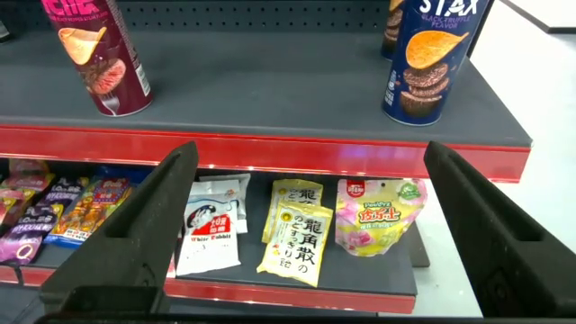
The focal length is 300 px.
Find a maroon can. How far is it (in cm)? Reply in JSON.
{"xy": [86, 21], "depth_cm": 27.7}
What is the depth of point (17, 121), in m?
0.355
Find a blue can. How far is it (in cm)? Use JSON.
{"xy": [441, 22], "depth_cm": 25.7}
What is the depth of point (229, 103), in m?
0.367
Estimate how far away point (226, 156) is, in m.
0.334
